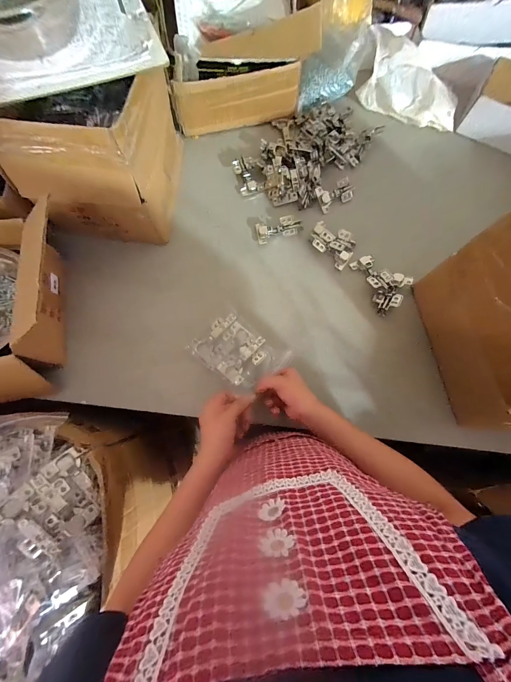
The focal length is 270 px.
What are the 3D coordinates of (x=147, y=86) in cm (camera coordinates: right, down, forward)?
(-18.9, -44.3, 46.6)

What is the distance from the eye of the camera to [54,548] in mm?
384

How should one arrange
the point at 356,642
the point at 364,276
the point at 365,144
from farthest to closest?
1. the point at 365,144
2. the point at 364,276
3. the point at 356,642

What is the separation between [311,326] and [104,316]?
45.4cm

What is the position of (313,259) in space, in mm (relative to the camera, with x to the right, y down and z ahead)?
(129, -184, 600)

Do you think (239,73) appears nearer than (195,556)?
No

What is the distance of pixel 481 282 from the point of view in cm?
41.9

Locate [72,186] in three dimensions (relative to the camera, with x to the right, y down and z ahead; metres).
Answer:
(-0.331, -0.279, 0.483)

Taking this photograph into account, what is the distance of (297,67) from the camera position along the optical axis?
0.624m

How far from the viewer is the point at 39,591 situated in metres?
0.364

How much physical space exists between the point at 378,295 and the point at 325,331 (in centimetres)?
14.6

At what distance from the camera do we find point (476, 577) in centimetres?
17.3

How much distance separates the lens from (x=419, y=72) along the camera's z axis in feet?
2.249

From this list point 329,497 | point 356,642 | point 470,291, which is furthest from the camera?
point 470,291

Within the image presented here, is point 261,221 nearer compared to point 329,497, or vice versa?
point 329,497

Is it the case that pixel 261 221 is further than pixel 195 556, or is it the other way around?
pixel 261 221

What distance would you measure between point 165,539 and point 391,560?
0.298 m

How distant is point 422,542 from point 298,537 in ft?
0.302

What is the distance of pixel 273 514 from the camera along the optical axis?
250 mm

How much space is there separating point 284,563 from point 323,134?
84.3 centimetres

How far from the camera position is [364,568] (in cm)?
19.0

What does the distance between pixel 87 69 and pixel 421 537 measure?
2.396ft

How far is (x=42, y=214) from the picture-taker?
0.409m
